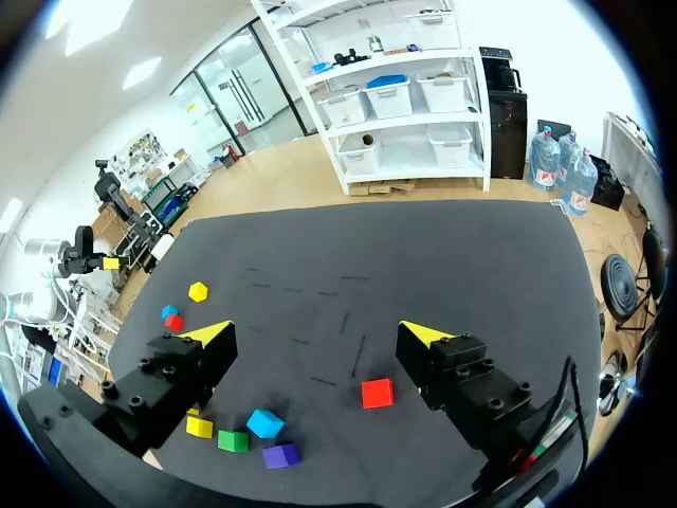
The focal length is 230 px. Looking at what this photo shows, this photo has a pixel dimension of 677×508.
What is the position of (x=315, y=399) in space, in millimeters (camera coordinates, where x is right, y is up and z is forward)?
(-10, -193, 233)

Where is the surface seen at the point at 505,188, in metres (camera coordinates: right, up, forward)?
(1.317, 0.417, 1.188)

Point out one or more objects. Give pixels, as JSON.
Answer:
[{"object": "purple cube", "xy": [281, 455]}]

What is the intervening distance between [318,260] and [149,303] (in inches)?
22.66

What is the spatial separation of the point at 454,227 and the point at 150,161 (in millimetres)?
4612

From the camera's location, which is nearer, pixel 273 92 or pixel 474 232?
pixel 474 232

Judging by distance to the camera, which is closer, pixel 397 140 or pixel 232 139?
pixel 397 140

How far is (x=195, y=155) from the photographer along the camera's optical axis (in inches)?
151.37

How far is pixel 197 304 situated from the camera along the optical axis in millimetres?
440

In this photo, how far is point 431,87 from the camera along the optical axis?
3.090 feet

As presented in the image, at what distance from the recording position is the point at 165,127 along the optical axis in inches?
122.16

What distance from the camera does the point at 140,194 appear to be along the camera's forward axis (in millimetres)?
2933

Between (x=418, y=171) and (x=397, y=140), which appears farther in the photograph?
(x=397, y=140)

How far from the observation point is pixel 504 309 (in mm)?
213

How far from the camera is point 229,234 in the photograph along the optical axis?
0.587 m

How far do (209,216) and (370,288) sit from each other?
115.70 inches

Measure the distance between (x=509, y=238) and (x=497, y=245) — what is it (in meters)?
0.029

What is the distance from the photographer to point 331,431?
0.648ft
